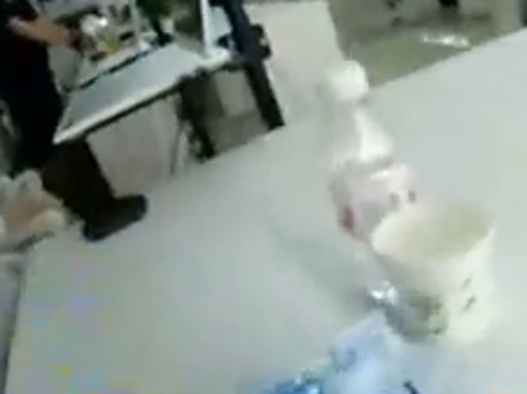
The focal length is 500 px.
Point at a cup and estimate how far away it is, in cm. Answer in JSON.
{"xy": [432, 248], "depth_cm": 28.4}
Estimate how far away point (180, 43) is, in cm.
84.8
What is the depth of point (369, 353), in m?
0.29
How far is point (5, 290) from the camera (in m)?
0.54
